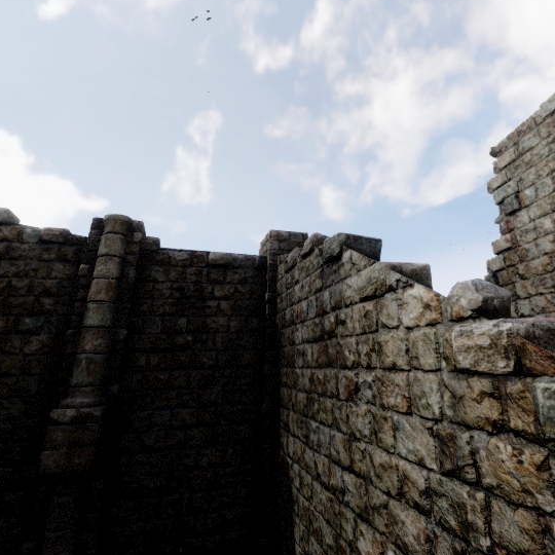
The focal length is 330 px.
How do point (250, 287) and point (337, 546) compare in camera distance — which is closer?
point (337, 546)

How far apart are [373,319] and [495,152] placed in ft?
23.4

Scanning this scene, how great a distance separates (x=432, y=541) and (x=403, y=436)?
0.92 meters

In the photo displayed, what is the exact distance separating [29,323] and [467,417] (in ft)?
30.7

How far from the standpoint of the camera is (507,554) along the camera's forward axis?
2.64 m

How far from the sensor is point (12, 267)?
27.3 feet

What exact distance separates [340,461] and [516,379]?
3.34m

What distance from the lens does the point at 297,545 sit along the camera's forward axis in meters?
6.70

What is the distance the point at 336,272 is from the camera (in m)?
5.81

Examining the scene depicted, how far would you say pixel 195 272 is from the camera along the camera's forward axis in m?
9.55

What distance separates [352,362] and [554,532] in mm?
2870

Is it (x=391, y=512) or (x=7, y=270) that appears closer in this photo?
(x=391, y=512)

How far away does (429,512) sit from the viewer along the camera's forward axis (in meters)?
3.41

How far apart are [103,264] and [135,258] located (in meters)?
0.81

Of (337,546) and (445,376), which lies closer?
(445,376)

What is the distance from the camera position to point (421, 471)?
3.54 m

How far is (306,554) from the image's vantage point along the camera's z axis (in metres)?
6.24

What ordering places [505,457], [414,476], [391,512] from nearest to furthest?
[505,457]
[414,476]
[391,512]

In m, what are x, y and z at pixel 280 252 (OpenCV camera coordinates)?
(0.08, -0.78, 10.09)

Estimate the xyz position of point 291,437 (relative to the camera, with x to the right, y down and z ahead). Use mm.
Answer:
(305, 3507, 7393)

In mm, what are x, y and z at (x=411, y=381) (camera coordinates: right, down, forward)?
(1519, 1177, 3789)

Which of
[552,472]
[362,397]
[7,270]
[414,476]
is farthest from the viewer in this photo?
[7,270]

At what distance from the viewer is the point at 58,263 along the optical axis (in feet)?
28.4
